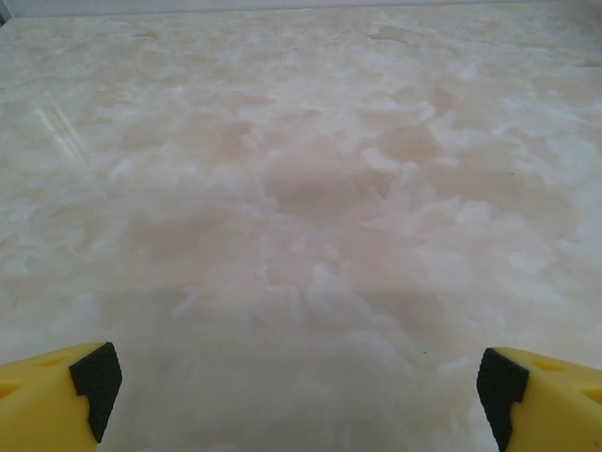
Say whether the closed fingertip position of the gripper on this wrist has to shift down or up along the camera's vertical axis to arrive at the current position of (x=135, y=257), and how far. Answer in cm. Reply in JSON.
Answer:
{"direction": "up", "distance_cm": 2.0}

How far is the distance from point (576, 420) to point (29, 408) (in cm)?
9.5

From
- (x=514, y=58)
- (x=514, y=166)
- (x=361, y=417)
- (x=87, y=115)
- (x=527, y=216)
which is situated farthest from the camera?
(x=514, y=58)

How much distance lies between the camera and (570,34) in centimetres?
30.7

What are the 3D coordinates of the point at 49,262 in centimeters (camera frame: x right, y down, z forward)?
(-12.5, 1.7, 18.6)

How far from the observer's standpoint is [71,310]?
6.69 inches

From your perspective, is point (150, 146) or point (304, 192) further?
point (150, 146)

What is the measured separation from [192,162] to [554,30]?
1.058 feet

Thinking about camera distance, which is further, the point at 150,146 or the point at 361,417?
the point at 150,146

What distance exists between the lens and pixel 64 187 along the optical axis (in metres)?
0.219

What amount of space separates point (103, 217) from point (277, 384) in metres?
0.132

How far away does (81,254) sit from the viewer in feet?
0.619

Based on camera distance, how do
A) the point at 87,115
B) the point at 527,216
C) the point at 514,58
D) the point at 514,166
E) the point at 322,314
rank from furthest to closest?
the point at 514,58 → the point at 87,115 → the point at 514,166 → the point at 527,216 → the point at 322,314

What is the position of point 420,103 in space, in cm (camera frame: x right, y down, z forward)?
(8.8, -8.8, 25.7)

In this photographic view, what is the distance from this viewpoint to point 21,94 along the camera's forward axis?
28.2 centimetres

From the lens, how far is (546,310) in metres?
0.162

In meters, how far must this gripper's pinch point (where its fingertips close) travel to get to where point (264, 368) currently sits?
0.063

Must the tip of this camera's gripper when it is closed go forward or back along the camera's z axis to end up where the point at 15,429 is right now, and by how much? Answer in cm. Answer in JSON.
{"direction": "back", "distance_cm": 3.2}

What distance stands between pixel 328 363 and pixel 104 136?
0.208 meters

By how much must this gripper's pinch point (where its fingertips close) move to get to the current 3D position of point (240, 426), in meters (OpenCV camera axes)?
(-0.021, 0.040, 0.045)

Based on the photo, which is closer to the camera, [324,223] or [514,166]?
[324,223]

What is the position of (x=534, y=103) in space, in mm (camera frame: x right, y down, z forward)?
(166, -87, 252)

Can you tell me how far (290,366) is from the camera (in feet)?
0.496

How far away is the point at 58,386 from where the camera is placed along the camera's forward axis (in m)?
0.072

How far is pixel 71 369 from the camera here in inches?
2.99

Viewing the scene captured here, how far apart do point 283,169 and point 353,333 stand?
0.106 metres

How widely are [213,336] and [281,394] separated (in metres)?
0.039
